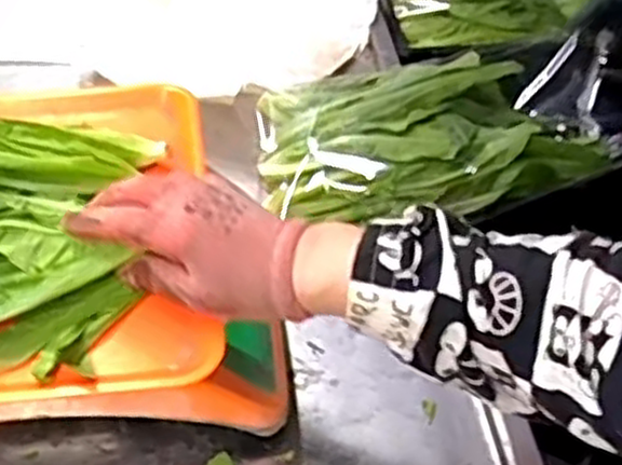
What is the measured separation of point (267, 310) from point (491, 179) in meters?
0.292

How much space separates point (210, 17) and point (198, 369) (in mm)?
574

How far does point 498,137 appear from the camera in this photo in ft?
2.264

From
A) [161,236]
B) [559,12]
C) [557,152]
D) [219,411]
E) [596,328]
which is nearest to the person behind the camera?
[596,328]

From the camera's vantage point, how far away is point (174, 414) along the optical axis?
53.9cm

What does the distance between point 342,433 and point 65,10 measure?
0.587m

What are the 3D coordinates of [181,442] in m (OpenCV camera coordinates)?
(-0.091, 0.148, 0.573)

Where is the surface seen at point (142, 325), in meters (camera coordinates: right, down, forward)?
(-0.104, 0.057, 0.502)

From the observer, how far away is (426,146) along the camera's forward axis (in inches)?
27.42

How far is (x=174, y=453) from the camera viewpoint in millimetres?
569

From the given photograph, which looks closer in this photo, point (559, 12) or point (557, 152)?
point (557, 152)

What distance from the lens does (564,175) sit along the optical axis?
0.710 m

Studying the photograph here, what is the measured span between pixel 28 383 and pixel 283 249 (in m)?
0.164

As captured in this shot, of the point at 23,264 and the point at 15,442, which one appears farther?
the point at 15,442

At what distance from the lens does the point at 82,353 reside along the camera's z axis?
1.589 ft

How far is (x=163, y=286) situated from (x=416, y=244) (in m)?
0.152

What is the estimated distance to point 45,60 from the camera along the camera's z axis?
862 millimetres

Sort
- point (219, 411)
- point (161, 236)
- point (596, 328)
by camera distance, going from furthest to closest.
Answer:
point (219, 411) > point (161, 236) > point (596, 328)

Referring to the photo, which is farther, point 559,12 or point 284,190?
point 559,12

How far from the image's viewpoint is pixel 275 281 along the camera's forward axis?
46.6 cm

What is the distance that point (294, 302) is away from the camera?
467 millimetres

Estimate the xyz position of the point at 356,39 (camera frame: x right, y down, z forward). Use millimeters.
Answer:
(49, -208, 918)

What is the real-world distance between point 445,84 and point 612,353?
0.380 meters
